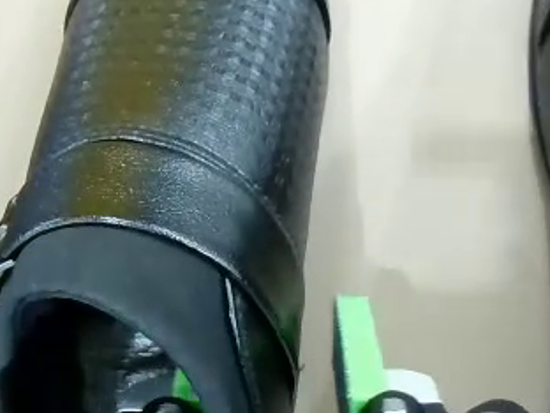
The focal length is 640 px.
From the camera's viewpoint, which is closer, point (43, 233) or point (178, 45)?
point (43, 233)

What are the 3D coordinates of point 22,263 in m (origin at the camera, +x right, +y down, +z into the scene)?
(-0.046, 0.011, 0.109)

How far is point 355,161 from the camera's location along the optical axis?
202 mm

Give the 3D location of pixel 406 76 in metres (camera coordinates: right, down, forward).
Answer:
(0.043, -0.042, 0.201)

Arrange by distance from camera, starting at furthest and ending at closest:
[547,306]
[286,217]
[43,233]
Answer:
[547,306] → [286,217] → [43,233]

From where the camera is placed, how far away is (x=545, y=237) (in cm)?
19.3

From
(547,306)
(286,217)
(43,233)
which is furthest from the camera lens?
(547,306)

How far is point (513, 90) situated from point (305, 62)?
76 millimetres

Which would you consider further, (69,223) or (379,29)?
(379,29)

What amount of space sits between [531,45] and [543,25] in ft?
0.053

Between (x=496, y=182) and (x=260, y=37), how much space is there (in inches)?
3.58

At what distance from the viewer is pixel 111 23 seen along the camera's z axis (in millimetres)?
161

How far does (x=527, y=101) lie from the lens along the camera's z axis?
0.643 feet

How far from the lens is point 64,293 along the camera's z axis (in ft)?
0.333

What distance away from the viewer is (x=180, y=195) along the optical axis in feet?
0.408

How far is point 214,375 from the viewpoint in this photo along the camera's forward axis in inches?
4.02

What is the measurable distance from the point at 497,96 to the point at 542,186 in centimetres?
3.3

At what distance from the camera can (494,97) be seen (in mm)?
197

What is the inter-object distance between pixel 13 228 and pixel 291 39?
0.282 ft

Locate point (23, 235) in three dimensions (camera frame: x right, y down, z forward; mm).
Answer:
(-49, 6, 118)

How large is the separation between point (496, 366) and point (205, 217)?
0.390 ft

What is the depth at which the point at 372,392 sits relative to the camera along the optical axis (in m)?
0.108

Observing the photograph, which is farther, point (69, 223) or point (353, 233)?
point (353, 233)
